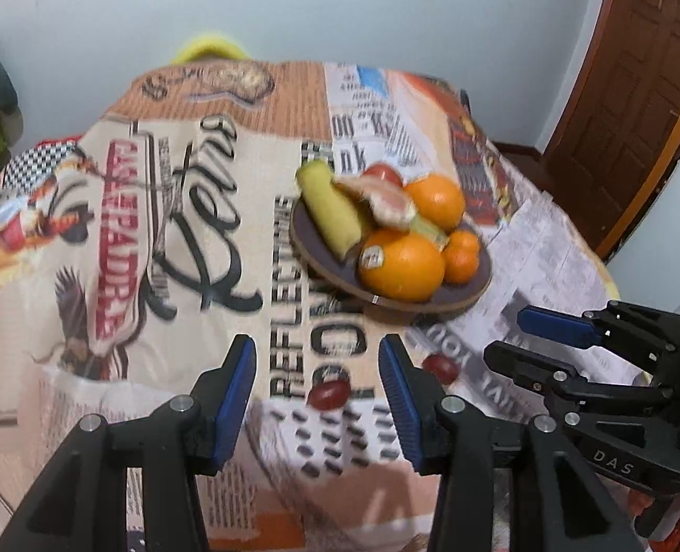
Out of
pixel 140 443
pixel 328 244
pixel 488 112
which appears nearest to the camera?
pixel 140 443

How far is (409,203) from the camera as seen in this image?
229 millimetres

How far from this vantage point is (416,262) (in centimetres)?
21.4

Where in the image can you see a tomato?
(383, 173)

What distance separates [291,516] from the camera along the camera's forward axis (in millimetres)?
143

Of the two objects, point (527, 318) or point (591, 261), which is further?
point (591, 261)

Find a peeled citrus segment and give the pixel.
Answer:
[386, 198]

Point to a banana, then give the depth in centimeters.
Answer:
(327,211), 26.3 centimeters

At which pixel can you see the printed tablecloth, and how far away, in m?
(57, 238), 0.193 m

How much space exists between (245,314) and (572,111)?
229.2 cm

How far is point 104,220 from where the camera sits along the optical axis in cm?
22.6

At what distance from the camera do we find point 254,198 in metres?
0.313

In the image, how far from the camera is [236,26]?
34.86 inches

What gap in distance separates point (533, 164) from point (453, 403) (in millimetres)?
2363

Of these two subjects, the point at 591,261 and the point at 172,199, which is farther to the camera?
the point at 591,261

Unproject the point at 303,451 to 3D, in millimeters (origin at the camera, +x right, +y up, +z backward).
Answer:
(-20, -105, -171)

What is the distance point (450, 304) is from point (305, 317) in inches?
4.29

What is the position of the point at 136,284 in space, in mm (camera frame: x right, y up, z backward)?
(-166, -8, -227)

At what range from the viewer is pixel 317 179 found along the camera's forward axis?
280 millimetres

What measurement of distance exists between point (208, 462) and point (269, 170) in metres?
0.333

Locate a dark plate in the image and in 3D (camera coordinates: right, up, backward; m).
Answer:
[319,257], at (-0.016, 0.014, -0.246)

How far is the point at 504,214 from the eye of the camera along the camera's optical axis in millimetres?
372
